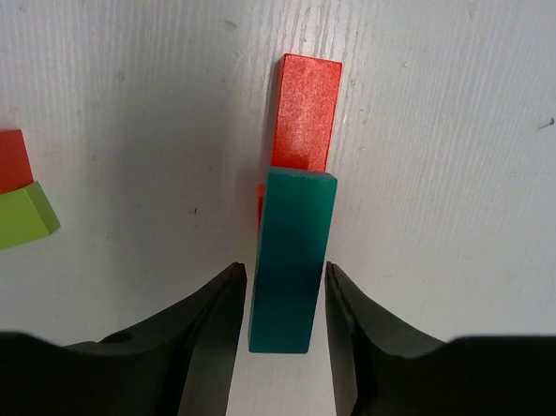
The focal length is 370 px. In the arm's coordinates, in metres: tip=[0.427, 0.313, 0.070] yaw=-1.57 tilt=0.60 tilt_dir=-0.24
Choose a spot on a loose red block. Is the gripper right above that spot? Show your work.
Loose red block: at (14, 157)
Where the gripper would land: (284, 271)
Offset right in the image ≈ -0.116 m
Offset up in the image ≈ 0.042 m
Image right, in the arm's axes = (cos(yaw), sin(yaw)) = (cos(-1.57), sin(-1.57)) = (0.001, -1.000)
Image up, in the arm's axes = (-sin(yaw), cos(yaw)) = (1.000, 0.001)
Move = offset right × image right + offset up × image up = -0.116 × (0.001, -1.000) + 0.042 × (1.000, 0.001) = (0.042, 0.116) m
New position = tip + move = (0.427, 0.313) + (0.042, 0.116) = (0.469, 0.429) m
Length of the move = √(0.042² + 0.116²) = 0.123 m
Lined up (within 0.02 m)? 0.123 ≥ 0.02, so no
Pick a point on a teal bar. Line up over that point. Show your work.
Teal bar: at (292, 258)
Where the gripper would land: (284, 271)
Offset right in the image ≈ 0.002 m
Offset up in the image ≈ 0.009 m
Image right, in the arm's axes = (cos(yaw), sin(yaw)) = (cos(-1.57), sin(-1.57)) = (0.001, -1.000)
Image up, in the arm's axes = (-sin(yaw), cos(yaw)) = (1.000, 0.001)
Move = offset right × image right + offset up × image up = 0.002 × (0.001, -1.000) + 0.009 × (1.000, 0.001) = (0.009, -0.002) m
New position = tip + move = (0.427, 0.313) + (0.009, -0.002) = (0.436, 0.311) m
Length of the move = √(0.009² + (-0.002)²) = 0.009 m
Lined up already (within 0.02 m)? 0.009 < 0.02, so yes
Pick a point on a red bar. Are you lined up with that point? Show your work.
Red bar: at (307, 111)
Where the gripper would land: (284, 271)
Offset right in the image ≈ 0.013 m
Offset up in the image ≈ 0.062 m
Image right, in the arm's axes = (cos(yaw), sin(yaw)) = (cos(-1.57), sin(-1.57)) = (0.001, -1.000)
Image up, in the arm's axes = (-sin(yaw), cos(yaw)) = (1.000, 0.001)
Move = offset right × image right + offset up × image up = 0.013 × (0.001, -1.000) + 0.062 × (1.000, 0.001) = (0.062, -0.013) m
New position = tip + move = (0.427, 0.313) + (0.062, -0.013) = (0.489, 0.300) m
Length of the move = √(0.062² + (-0.013)²) = 0.063 m
Lined up (within 0.02 m)? 0.063 ≥ 0.02, so no
